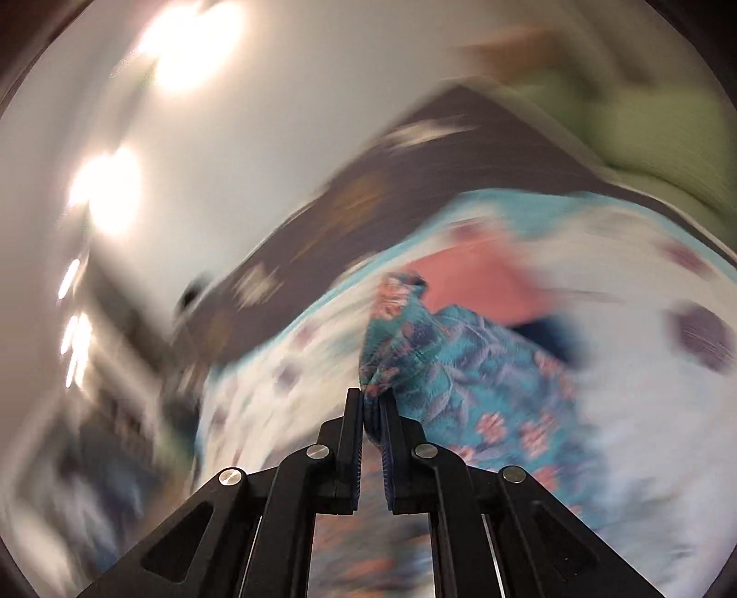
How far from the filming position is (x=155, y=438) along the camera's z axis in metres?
1.068

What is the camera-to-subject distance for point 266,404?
33.22 inches

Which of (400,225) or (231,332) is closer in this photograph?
(400,225)

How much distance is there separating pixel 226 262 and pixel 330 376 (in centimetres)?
105.8

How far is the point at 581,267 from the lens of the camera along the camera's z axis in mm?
334

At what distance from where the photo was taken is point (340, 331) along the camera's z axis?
778 mm

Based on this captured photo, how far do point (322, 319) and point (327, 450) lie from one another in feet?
2.565

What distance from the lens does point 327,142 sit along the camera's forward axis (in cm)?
104.9

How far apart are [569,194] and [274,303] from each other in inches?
43.26

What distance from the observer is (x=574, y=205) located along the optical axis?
48.2 centimetres

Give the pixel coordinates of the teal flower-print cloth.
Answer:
(460, 368)

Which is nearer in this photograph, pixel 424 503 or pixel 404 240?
pixel 424 503

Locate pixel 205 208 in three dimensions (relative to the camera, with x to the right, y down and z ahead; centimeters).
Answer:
(-88.0, -61.8, 124.1)

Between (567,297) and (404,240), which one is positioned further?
(404,240)

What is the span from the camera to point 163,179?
114.9 centimetres

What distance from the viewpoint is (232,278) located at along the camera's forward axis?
1296 millimetres

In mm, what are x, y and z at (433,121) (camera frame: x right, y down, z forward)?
(224, -724, 809)

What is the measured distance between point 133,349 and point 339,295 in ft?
12.027
